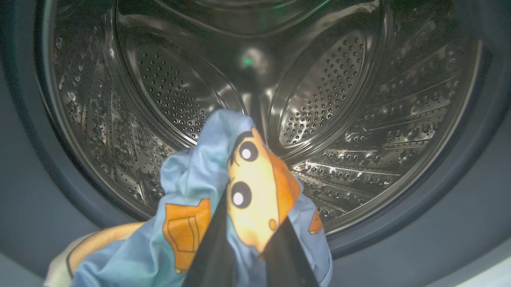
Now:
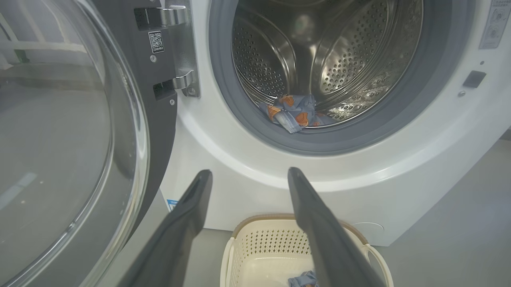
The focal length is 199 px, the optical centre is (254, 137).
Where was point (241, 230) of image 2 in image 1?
out of view
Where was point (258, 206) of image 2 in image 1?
out of view
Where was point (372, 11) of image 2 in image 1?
[346, 47]
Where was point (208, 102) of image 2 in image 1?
out of view
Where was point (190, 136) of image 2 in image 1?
out of view
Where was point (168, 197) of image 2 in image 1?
out of view
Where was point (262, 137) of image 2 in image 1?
out of view
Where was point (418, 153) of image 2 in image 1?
out of view
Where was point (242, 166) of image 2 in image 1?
out of view
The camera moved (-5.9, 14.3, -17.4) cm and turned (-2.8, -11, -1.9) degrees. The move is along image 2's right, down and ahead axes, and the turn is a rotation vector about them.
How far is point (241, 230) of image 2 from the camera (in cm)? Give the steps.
Match in image 1: out of view, so can't triangulate
Depth by eye ~ 40.8 cm
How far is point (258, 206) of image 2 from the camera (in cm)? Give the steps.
Match in image 1: out of view, so can't triangulate
Depth by eye ~ 43.3 cm
